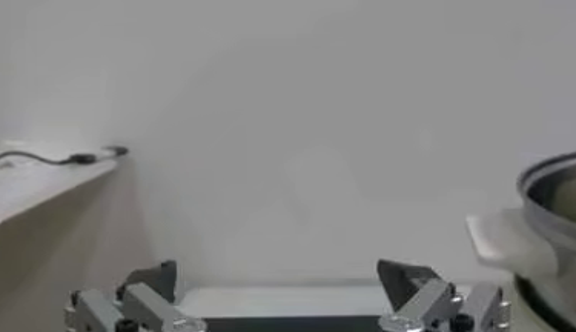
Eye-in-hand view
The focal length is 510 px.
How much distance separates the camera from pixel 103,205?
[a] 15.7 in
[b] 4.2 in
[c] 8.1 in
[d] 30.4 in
d

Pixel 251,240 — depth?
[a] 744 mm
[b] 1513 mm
a

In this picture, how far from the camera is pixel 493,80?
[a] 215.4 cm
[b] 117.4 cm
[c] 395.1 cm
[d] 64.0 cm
d

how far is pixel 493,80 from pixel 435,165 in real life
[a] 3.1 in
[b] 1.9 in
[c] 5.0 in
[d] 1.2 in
c

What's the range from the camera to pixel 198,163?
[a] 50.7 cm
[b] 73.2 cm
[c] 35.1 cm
b

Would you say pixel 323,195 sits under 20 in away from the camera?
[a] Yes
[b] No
b

